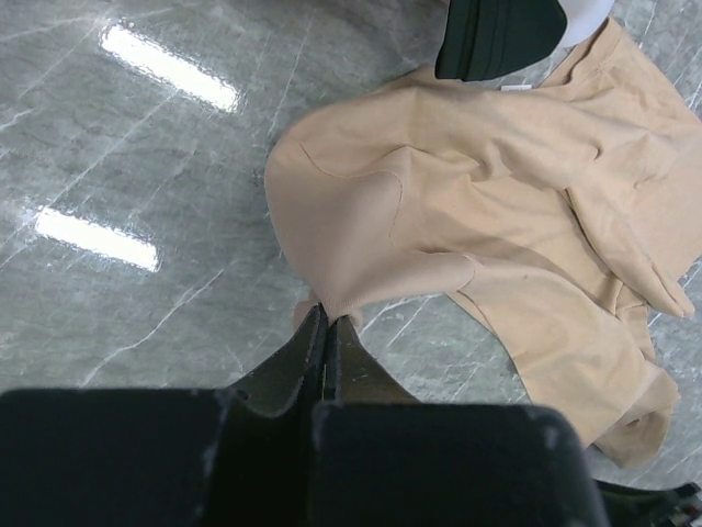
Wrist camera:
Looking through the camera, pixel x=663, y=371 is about 20 inches away.
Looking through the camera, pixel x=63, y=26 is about 10 inches away.
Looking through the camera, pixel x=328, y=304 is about 6 inches away.
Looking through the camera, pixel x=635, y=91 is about 15 inches away.
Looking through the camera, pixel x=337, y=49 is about 12 inches away.
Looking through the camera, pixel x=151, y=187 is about 11 inches away.
